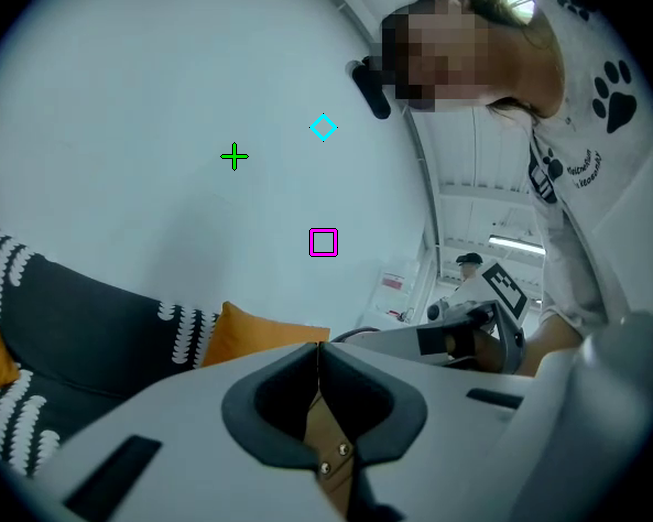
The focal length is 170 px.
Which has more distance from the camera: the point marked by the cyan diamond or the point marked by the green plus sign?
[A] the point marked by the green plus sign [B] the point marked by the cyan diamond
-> B
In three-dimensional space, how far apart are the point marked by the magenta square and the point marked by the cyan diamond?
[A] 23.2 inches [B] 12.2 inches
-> A
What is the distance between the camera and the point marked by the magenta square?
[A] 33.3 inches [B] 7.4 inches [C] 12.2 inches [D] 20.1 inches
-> A
